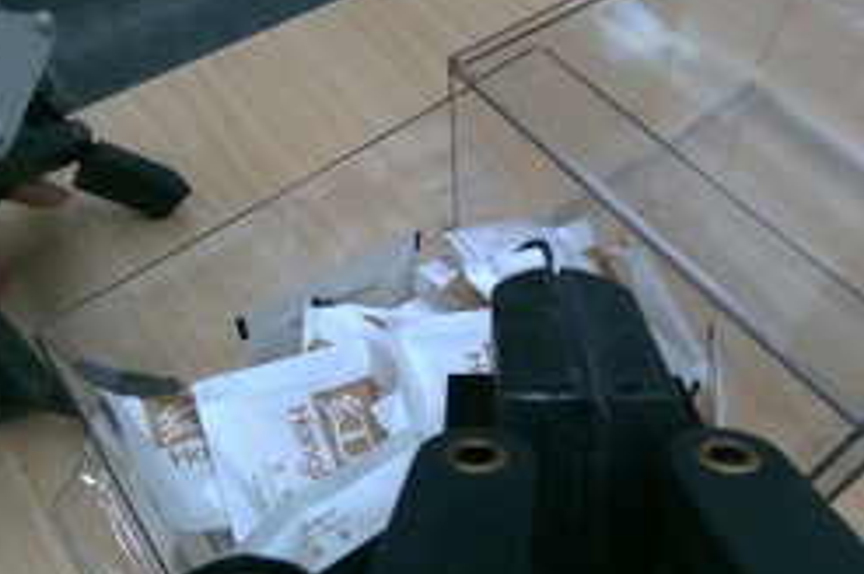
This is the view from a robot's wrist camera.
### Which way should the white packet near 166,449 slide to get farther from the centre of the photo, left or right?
left

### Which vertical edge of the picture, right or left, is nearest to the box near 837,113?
right

